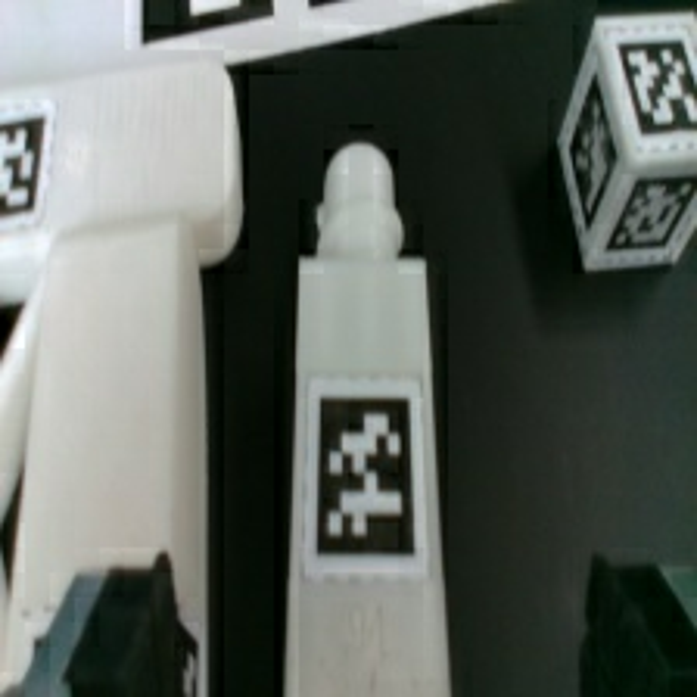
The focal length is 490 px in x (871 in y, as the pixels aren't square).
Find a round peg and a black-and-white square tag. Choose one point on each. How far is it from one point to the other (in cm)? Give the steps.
Round peg: pixel (362, 194), depth ≈ 12.8 cm
Black-and-white square tag: pixel (368, 474), depth ≈ 10.1 cm
Offset across the image ≈ 3.7 cm
Depth offset = 12.8 - 10.1 = 2.7 cm
Straight-line distance = sqrt(offset across the image^2 + depth offset^2) = sqrt(3.7^2 + 2.7^2) = 4.6 cm
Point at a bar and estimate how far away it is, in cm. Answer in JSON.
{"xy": [368, 374], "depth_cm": 10.8}
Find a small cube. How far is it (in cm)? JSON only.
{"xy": [639, 141], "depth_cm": 13.0}
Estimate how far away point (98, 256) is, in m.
0.117
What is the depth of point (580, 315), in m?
0.150
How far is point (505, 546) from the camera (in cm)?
13.0
